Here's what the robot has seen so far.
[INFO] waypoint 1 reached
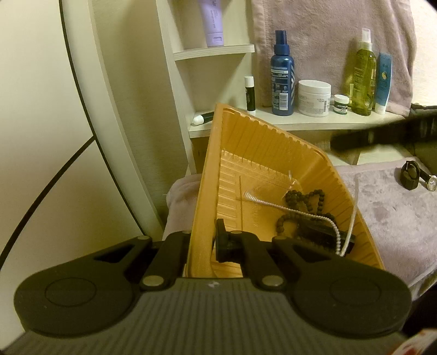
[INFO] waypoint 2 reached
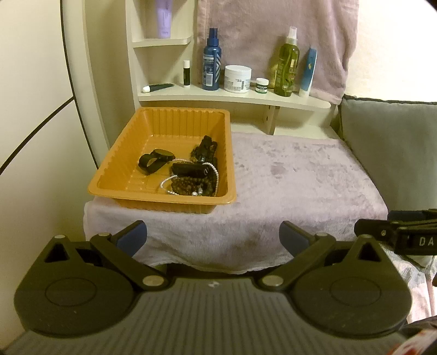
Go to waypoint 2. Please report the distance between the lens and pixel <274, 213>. ~12.7 inches
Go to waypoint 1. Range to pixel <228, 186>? ~9.9 inches
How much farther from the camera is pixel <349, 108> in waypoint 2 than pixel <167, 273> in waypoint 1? 15.8 inches
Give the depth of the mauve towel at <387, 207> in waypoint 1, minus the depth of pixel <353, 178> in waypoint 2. -5.8 inches
